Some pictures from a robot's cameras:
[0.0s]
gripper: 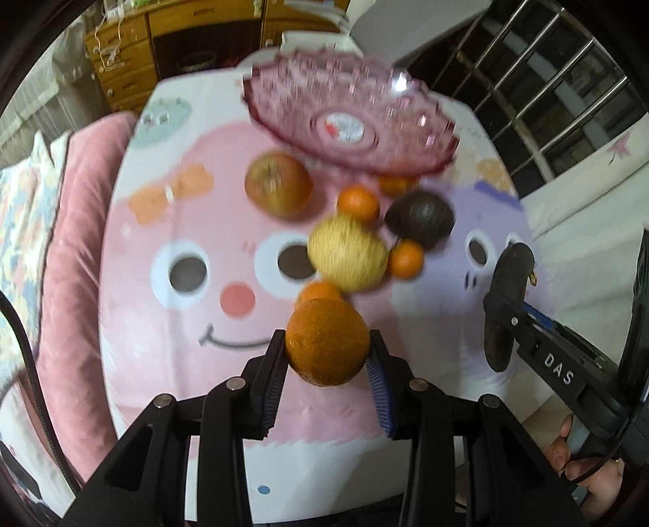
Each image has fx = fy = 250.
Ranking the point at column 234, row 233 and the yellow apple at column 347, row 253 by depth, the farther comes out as the point at column 234, row 233.
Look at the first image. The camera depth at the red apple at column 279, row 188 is 206 millimeters.
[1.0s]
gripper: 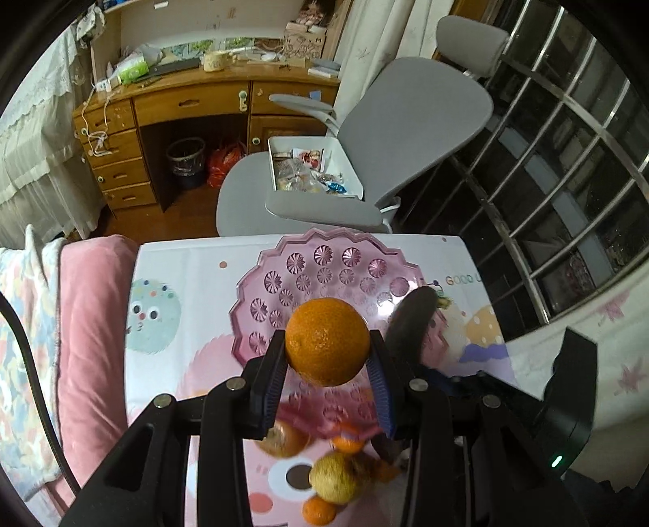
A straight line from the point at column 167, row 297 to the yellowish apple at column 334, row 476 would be 326 millimeters long.
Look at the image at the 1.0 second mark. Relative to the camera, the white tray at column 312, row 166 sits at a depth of 782 millimeters.
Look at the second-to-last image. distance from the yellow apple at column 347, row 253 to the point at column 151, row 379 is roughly 223 millimeters
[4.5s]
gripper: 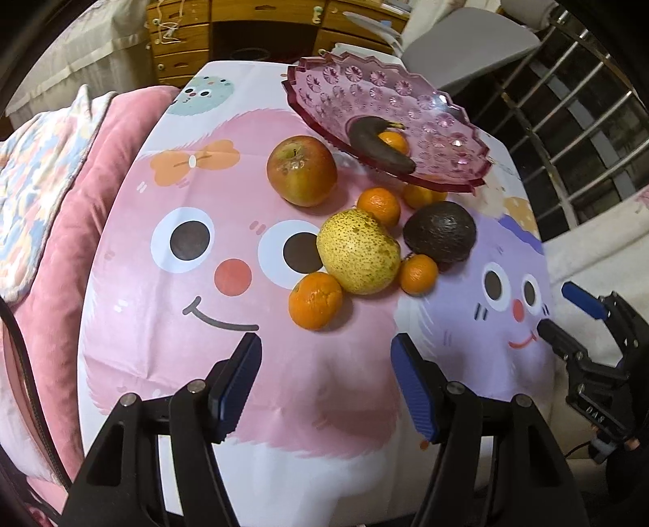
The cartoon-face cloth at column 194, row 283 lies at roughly 202 millimeters from the camera.
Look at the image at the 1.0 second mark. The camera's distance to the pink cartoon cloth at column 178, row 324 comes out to 305 millimeters.
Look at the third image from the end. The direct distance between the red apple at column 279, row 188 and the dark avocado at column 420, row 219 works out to 129 millimeters.
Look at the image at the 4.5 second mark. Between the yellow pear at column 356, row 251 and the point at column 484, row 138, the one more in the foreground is the yellow pear at column 356, row 251.
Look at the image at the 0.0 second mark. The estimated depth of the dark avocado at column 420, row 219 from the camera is 211 millimeters.
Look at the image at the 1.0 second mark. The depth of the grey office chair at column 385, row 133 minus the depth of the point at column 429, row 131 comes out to 128 millimeters.
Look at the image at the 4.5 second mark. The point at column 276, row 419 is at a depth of 184 millimeters.
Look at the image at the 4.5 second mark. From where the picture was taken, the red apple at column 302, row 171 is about 197 millimeters away.
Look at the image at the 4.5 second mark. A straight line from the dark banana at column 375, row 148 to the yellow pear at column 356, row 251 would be 128 millimeters long.
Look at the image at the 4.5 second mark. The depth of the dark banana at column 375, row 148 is 232 millimeters.
